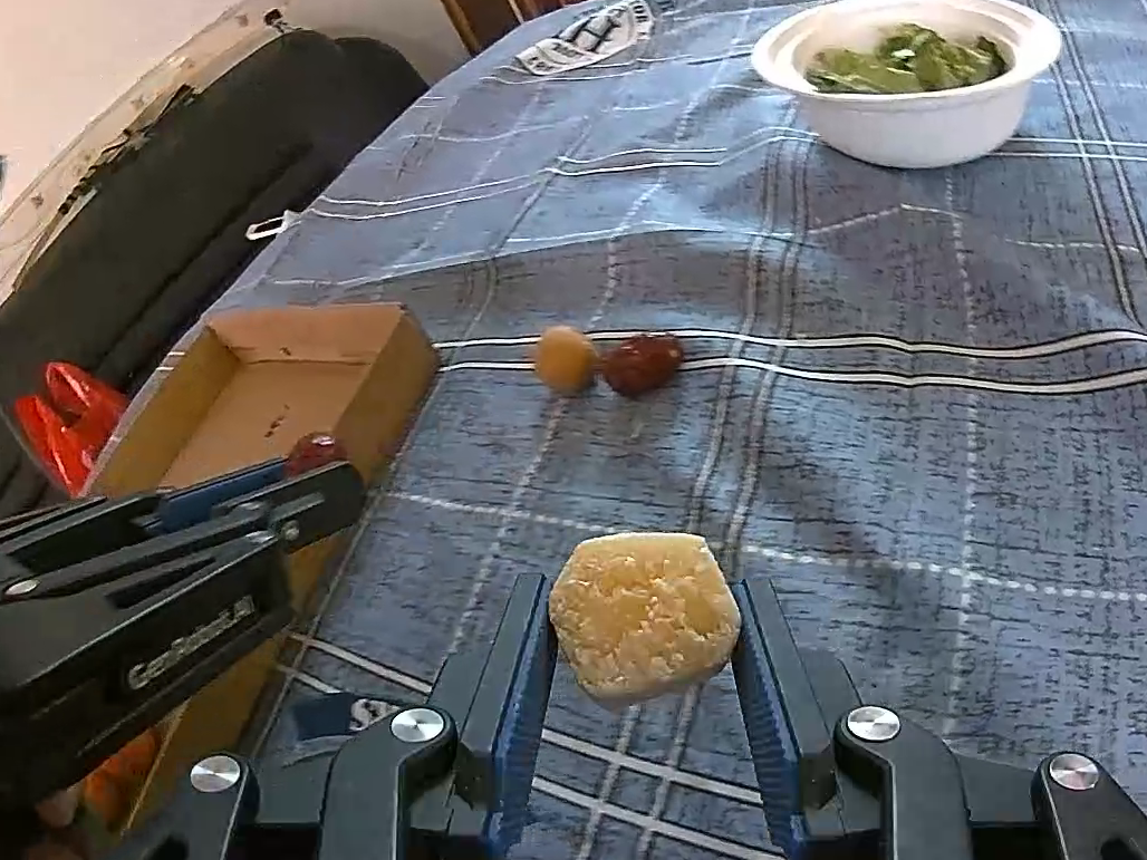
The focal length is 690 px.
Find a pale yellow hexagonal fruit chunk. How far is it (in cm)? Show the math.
Location: (644, 628)
Edge pixels: (558, 638), (727, 584)
Size in pixels = sqrt((727 - 558)^2 + (638 - 584)^2) = 177 px
Actual size: about 2.8 cm
Depth = focal length * actual size / size in pixels = 690 * 2.8 / 177 = 10.9 cm
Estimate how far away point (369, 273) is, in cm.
41.4
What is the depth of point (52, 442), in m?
0.818
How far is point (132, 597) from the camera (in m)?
0.094
